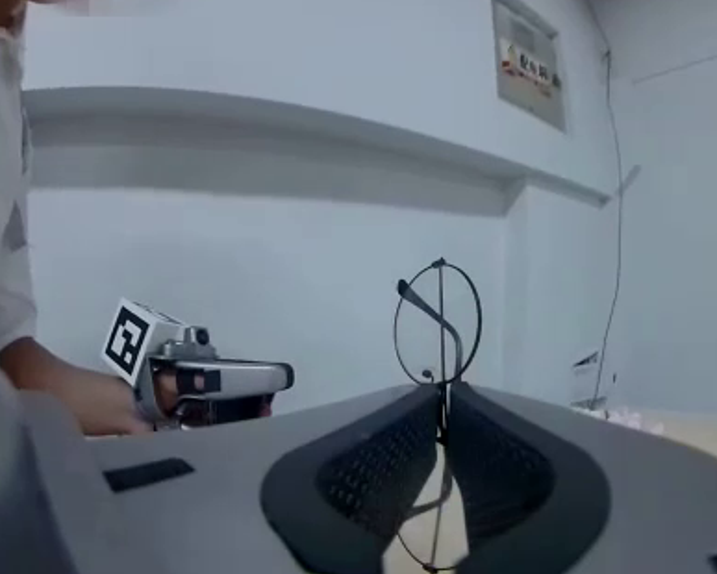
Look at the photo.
Depth reading at the spot at pixel (540, 330), in metres? No need to be exact. 0.89 metres
Given the spot at pixel (269, 134) and the spot at pixel (604, 334), return the one farther from the camera. the spot at pixel (604, 334)
What is the distance between the camera and the spot at pixel (673, 162), in metres? No need to be exact. 0.66 metres
Camera-to-spot at pixel (302, 347) range, in metres? No need to be exact. 0.75 metres
Quick check: how far is the spot at pixel (302, 347) from the spot at pixel (673, 162), in metres? No need to be exact. 1.68 metres
From where this photo was taken, how far away is the spot at pixel (625, 82), in metres? No need to be exact. 0.77 metres
